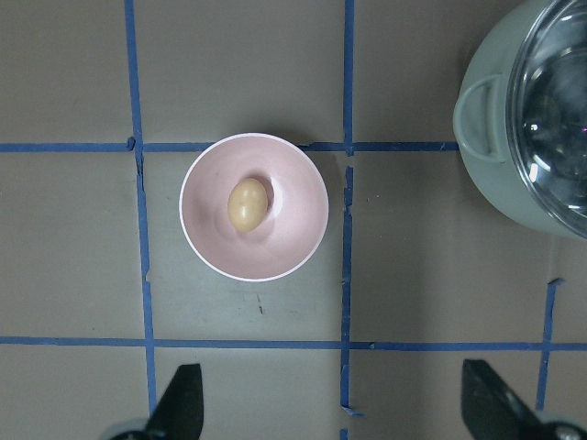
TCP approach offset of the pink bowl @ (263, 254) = 30.6 cm
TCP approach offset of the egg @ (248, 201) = 29.1 cm
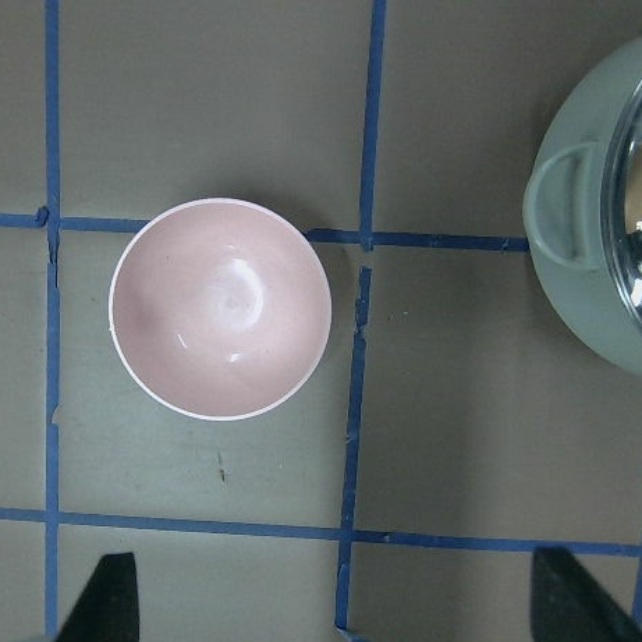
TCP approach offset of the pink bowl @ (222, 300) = 33.3 cm
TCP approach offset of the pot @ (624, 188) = 20.7 cm
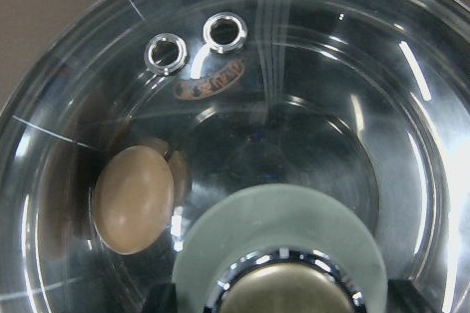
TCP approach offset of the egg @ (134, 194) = 8.4 cm
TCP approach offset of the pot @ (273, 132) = 11.6 cm
